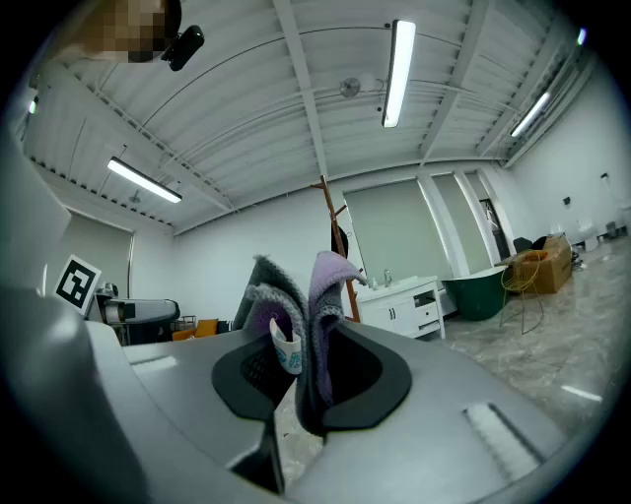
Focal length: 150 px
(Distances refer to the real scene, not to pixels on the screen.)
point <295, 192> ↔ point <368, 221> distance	1.37m
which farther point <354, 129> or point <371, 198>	Point <371, 198>
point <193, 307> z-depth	2.40m
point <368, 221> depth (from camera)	2.30m
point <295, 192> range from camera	2.59m
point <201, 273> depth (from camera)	2.53m
